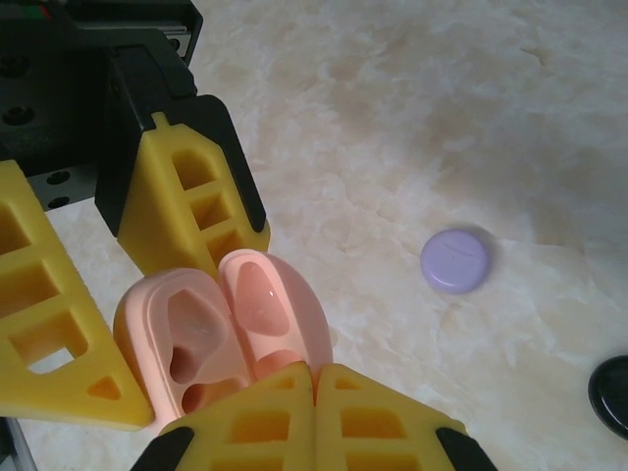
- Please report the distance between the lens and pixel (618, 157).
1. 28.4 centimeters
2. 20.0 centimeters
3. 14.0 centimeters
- 1
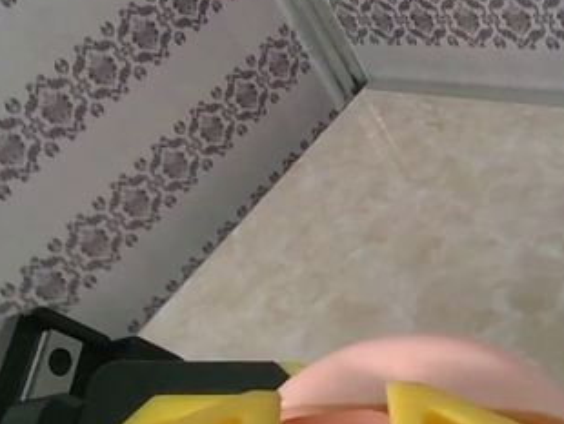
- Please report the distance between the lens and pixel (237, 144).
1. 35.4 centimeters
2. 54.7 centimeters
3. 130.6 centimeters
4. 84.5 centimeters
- 4
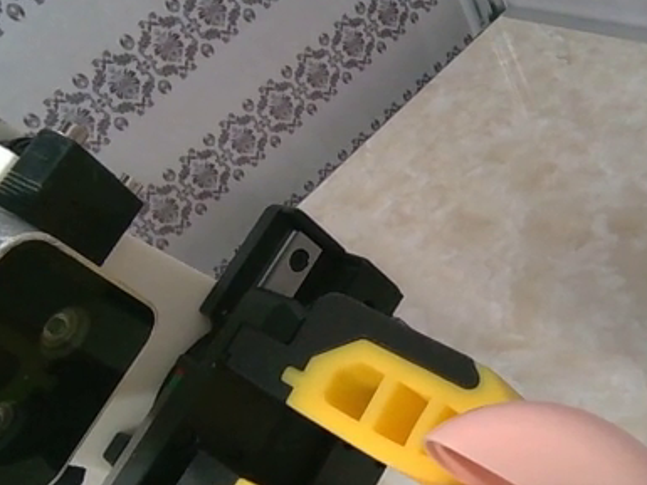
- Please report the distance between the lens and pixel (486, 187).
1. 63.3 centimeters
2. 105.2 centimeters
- 1
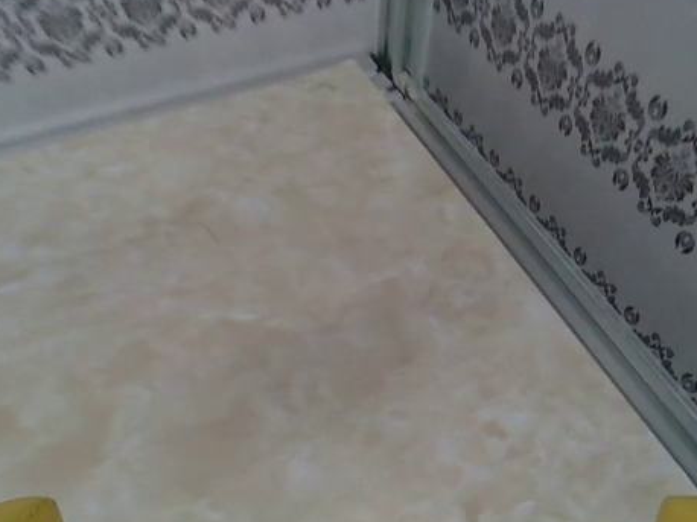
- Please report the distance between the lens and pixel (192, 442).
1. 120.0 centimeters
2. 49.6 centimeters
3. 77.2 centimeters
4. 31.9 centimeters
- 4
